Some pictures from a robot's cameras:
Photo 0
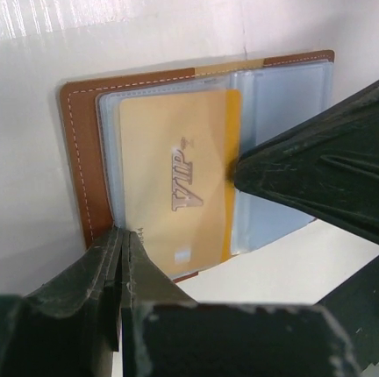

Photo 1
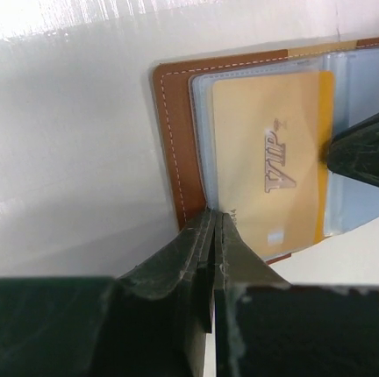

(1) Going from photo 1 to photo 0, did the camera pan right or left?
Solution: Right.
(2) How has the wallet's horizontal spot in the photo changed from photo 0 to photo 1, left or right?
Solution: Right.
